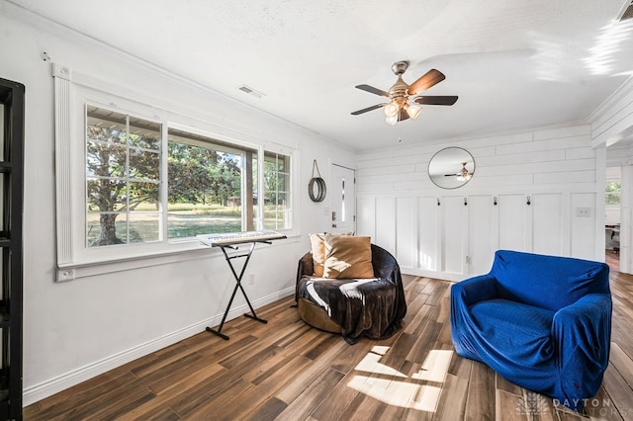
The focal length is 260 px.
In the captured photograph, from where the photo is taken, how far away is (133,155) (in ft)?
7.03

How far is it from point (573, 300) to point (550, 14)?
1.98m

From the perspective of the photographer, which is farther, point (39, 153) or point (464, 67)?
point (464, 67)

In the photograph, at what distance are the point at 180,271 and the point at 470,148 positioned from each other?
4.46 m

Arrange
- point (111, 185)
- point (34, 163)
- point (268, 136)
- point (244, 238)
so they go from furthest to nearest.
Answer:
point (268, 136) → point (244, 238) → point (111, 185) → point (34, 163)

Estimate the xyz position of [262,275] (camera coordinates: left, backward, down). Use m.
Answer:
(0.67, -3.24, 0.80)

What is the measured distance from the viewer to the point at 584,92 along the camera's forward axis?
2666mm

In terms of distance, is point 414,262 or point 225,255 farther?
point 414,262

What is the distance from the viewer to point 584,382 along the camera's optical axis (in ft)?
5.09

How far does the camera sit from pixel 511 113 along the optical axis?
10.7 ft

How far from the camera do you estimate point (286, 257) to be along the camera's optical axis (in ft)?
11.8

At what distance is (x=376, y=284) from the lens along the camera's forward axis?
8.61ft

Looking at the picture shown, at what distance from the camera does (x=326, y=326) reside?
2572mm

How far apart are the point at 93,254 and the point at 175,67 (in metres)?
1.62

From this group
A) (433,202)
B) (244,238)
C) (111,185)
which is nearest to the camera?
(111,185)

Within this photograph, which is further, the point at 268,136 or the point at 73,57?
the point at 268,136

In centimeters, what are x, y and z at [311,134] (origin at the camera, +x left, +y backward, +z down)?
(8, -403, -117)

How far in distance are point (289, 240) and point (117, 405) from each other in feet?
7.69

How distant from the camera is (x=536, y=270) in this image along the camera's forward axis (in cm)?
222

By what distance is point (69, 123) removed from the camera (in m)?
1.78

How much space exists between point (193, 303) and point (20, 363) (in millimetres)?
1200

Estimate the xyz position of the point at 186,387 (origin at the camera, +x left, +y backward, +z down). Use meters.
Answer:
(0.89, -1.79, 1.22)

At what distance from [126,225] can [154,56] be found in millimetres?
1361
